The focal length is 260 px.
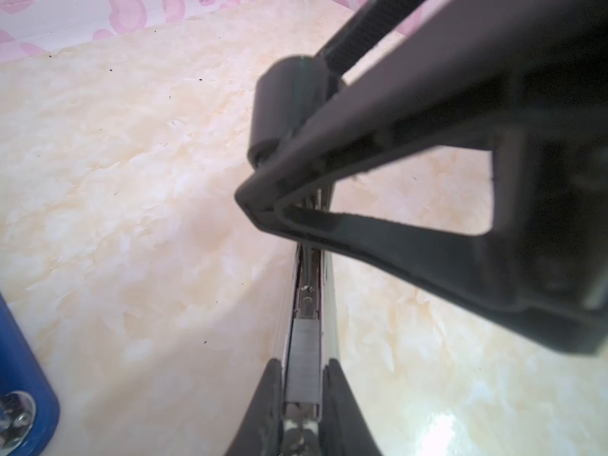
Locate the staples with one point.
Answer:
[304,339]

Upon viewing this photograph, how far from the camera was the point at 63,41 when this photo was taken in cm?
35.6

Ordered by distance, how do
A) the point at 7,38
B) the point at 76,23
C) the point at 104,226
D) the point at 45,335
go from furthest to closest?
the point at 76,23
the point at 7,38
the point at 104,226
the point at 45,335

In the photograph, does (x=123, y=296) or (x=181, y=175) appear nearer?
(x=123, y=296)

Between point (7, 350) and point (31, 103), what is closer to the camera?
point (7, 350)

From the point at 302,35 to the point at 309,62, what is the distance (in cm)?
45.8

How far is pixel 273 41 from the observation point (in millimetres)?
412

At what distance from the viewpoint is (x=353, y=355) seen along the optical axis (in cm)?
17.7

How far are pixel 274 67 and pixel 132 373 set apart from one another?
181 millimetres

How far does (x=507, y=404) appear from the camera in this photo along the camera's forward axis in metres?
0.17

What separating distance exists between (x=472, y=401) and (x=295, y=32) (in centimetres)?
52.0

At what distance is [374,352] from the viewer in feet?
0.59

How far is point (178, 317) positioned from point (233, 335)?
4.0cm

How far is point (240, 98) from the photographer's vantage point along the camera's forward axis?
319 mm

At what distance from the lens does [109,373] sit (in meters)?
0.15

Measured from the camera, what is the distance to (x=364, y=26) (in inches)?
2.90

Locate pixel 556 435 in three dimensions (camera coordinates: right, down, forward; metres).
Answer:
(0.164, 0.126, 0.167)

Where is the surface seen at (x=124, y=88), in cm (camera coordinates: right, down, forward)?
(-21.5, -15.6, 30.3)
